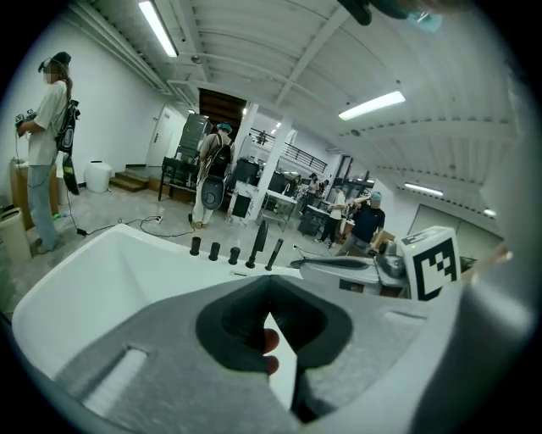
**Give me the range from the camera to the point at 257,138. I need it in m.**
About 8.10 m

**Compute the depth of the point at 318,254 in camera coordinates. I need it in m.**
About 2.57 m

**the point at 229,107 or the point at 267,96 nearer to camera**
The point at 267,96

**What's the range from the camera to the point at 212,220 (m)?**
About 2.26 m

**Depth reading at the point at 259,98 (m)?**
About 2.21 m

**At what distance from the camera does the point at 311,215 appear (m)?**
About 3.52 m

